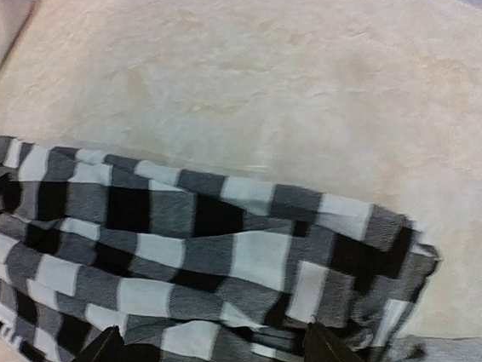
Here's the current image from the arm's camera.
The lateral shift required before the jaws line up with the shirt at (192, 246) is 1.4cm to the left.
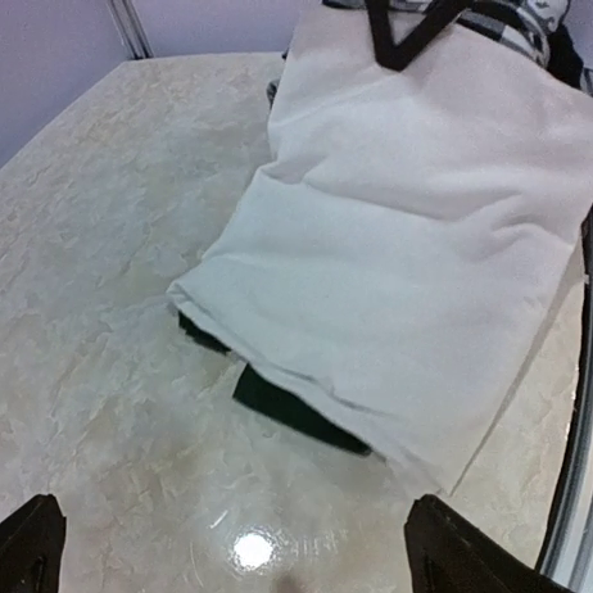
The lateral shift required before the jaws line up with the folded white cloth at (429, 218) is 10.9cm to the right.
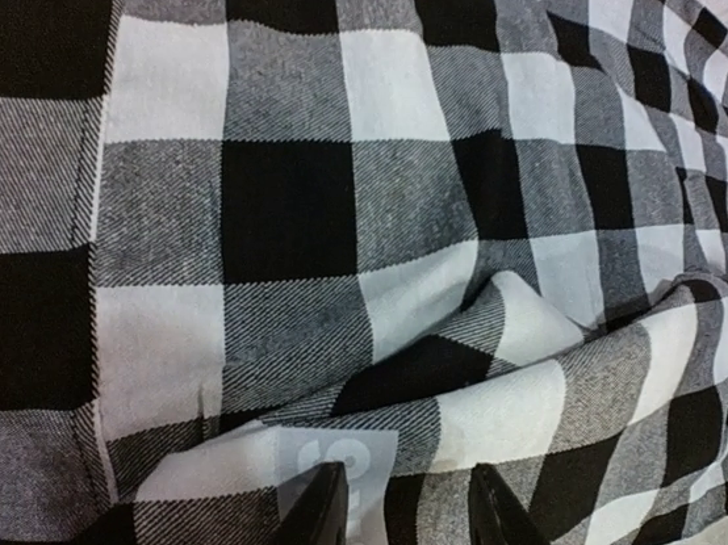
The lateral shift required before the jaws line up with the grey label at (334, 448) is 1.7cm to the left.
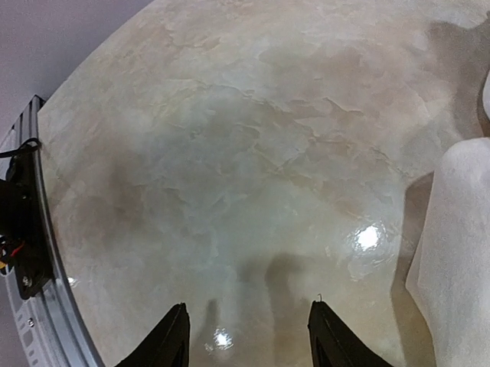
The lateral shift required before the jaws line up with the metal rail at (53, 241) is 19.0cm to the left.
